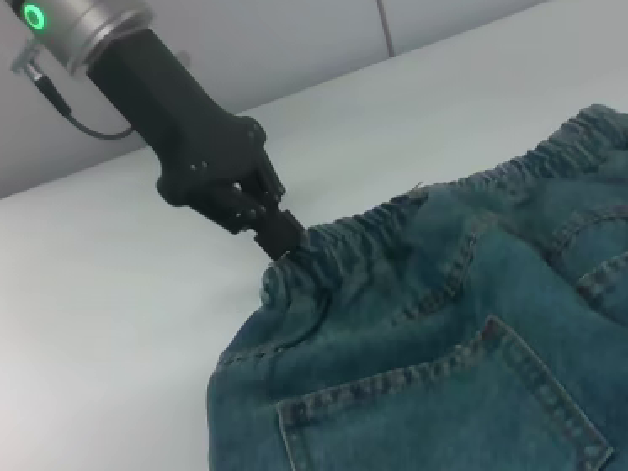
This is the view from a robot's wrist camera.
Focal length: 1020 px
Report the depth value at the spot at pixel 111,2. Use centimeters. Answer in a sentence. Seen from the camera, the spot at pixel 111,2 lies at a depth of 50.0 cm.
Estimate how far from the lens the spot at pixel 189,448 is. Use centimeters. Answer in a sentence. Seen from the camera, the spot at pixel 189,448 lies at a depth of 47.0 cm.
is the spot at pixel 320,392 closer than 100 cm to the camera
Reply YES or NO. YES
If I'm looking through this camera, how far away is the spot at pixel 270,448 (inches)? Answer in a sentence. The spot at pixel 270,448 appears at a camera distance of 17.6 in.
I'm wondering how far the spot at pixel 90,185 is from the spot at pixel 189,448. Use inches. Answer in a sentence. The distance from the spot at pixel 189,448 to the spot at pixel 90,185 is 15.2 in.
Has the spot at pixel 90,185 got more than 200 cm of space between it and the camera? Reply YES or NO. NO
